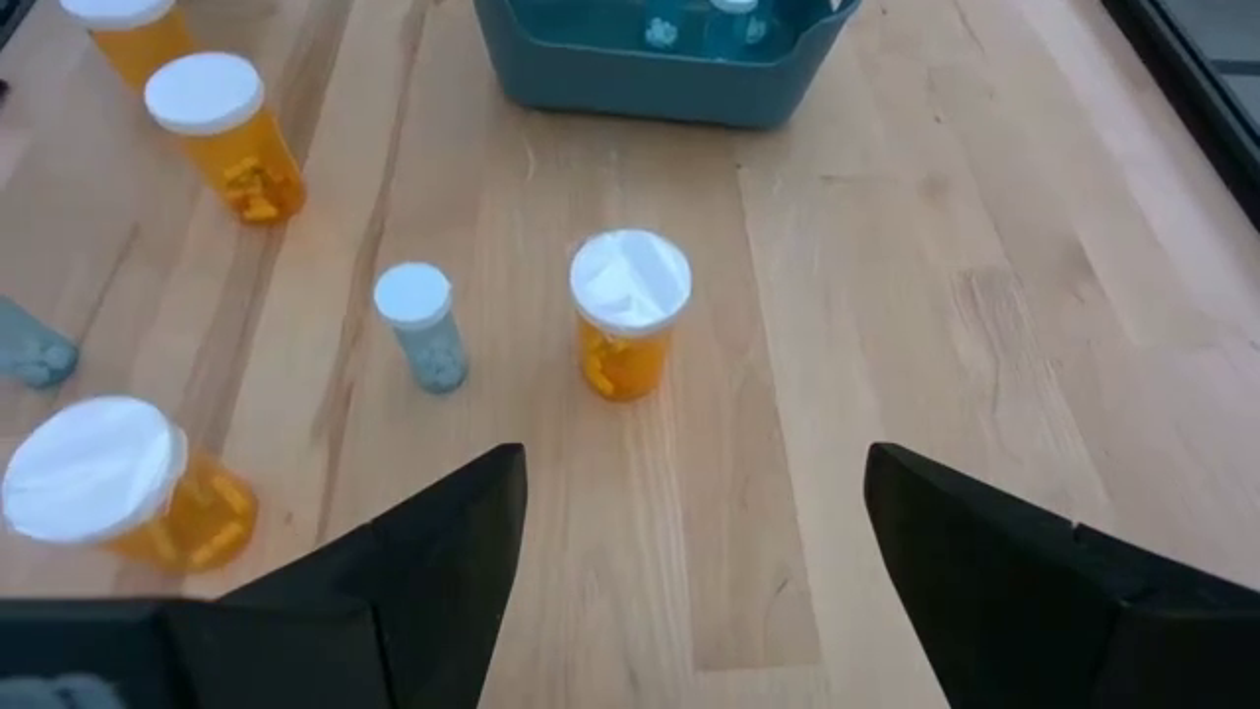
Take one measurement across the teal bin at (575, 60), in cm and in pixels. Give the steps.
Physical size ≈ 17.3 cm
Opposite edges: (493, 64), (819, 64)
Apparent size = 819 - 493 = 326 px
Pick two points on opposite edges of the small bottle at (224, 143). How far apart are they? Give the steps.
Physical size ≈ 3.9 cm
Opposite edges: (199, 165), (266, 107)
Apparent size = √((266 - 199)² + (165 - 107)²) = 89 px
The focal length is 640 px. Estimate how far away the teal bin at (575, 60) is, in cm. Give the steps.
Depth = focal length × physical size / apparent size = 640 × 17.3 / 326 = 34.0 cm
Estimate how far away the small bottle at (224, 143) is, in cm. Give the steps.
Depth = focal length × physical size / apparent size = 640 × 3.9 / 89 = 28.0 cm
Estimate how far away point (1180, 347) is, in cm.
31.7
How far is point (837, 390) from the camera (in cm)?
29.1
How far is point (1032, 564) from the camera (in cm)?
6.7
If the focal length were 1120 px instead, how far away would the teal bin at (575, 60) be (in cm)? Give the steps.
Depth = focal length × physical size / apparent size = 1120 × 17.3 / 326 = 59.4 cm
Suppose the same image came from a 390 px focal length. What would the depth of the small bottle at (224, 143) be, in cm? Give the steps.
Depth = focal length × physical size / apparent size = 390 × 3.9 / 89 = 17.1 cm
